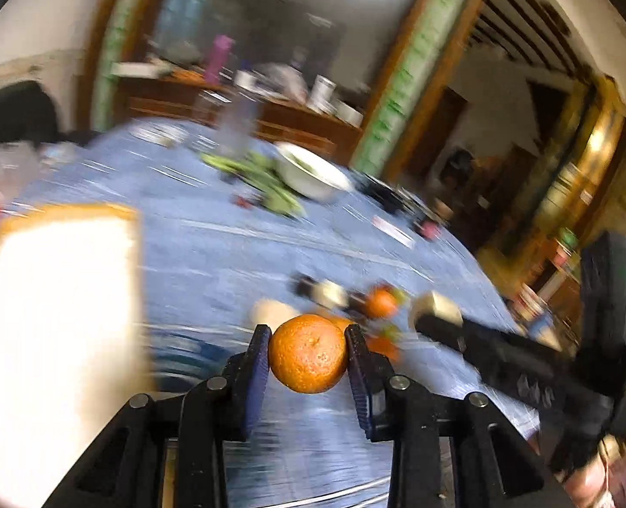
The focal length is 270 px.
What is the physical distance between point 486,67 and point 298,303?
4822 millimetres

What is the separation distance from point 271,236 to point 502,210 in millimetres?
3572

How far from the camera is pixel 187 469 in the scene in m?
0.040

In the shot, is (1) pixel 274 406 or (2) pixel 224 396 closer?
(2) pixel 224 396

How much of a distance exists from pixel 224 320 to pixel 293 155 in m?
0.375

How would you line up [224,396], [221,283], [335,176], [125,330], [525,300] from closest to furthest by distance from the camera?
[224,396] < [125,330] < [221,283] < [335,176] < [525,300]

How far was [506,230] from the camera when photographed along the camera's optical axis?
6.679 ft

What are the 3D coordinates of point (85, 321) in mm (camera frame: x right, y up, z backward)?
(-194, -55, -159)

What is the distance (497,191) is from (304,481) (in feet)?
12.812

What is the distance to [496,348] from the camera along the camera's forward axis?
0.106m

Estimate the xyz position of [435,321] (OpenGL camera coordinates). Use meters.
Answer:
(0.082, -0.044, -0.160)

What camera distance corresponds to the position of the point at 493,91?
9.649 feet

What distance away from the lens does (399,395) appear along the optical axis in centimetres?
6.9

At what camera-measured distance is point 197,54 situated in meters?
0.940

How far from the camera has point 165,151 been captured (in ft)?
1.442

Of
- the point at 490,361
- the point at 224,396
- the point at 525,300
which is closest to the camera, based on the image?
the point at 224,396

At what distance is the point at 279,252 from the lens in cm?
33.1

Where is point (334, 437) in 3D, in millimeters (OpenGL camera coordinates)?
(18, -146, -175)

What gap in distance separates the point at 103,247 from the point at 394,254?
431 millimetres

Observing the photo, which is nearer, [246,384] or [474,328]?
[246,384]

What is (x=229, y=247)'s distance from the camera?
0.304 meters

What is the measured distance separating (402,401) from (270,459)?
0.458 ft

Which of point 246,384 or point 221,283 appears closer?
point 246,384
